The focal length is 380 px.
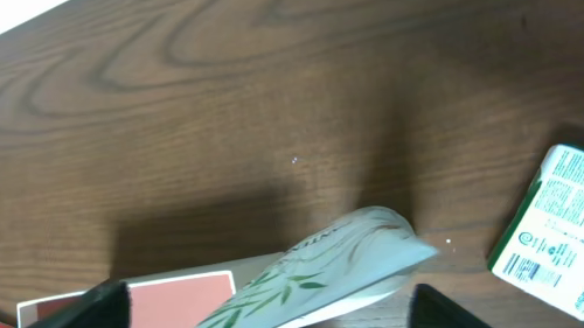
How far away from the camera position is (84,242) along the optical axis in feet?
1.216

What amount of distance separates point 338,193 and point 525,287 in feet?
0.426

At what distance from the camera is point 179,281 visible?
0.329m

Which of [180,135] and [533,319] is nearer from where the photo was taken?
[533,319]

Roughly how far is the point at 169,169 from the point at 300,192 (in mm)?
129

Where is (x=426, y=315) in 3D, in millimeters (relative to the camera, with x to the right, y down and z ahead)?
(30, 34, 86)

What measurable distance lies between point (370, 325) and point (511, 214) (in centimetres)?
12.1

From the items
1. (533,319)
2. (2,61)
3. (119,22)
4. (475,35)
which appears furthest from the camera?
(2,61)

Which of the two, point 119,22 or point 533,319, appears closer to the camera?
point 533,319

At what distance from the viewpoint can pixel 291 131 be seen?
31.0 centimetres

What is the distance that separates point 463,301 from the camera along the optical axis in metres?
0.258

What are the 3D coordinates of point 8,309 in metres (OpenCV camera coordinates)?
(-0.319, 0.165, 0.397)

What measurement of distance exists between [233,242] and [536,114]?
238 millimetres

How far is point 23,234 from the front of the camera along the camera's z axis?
1.316 feet

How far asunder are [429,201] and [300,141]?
10.5 cm

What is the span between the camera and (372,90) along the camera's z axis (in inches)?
11.52

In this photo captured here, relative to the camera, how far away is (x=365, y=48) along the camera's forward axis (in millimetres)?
298

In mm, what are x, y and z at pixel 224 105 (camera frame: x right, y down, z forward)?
(-60, -51, 333)

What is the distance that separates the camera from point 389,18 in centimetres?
29.4

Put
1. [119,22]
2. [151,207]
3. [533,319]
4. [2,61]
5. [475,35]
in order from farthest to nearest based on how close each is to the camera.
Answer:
[2,61], [119,22], [151,207], [475,35], [533,319]

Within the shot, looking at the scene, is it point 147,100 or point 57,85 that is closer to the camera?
point 147,100

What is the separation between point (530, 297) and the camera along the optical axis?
246 millimetres
